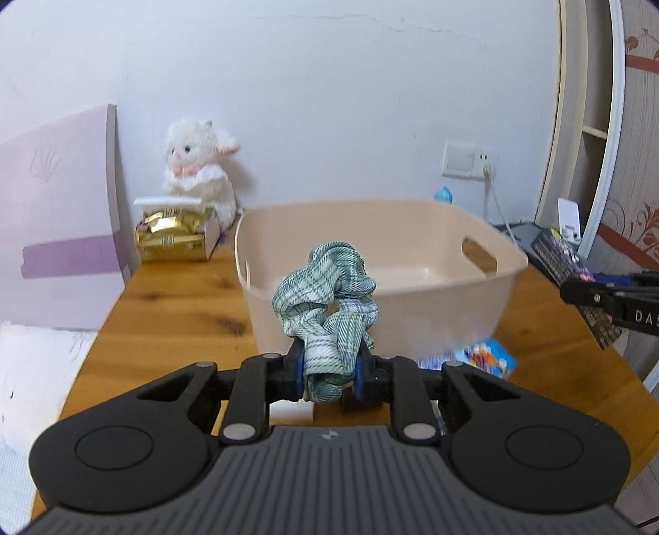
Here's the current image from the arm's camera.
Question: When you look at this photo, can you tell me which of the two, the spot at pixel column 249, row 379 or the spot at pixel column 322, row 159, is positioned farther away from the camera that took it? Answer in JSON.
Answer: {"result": "spot at pixel column 322, row 159"}

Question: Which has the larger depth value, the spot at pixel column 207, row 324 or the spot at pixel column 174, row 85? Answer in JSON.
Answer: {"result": "spot at pixel column 174, row 85"}

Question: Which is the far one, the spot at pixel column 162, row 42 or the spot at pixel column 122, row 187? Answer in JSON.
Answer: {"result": "spot at pixel column 122, row 187"}

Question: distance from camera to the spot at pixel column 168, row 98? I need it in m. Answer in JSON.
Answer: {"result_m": 0.526}

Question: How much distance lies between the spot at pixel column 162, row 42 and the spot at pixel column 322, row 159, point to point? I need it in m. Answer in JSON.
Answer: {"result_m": 0.470}

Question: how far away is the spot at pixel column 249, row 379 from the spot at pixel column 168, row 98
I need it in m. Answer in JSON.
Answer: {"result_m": 0.680}

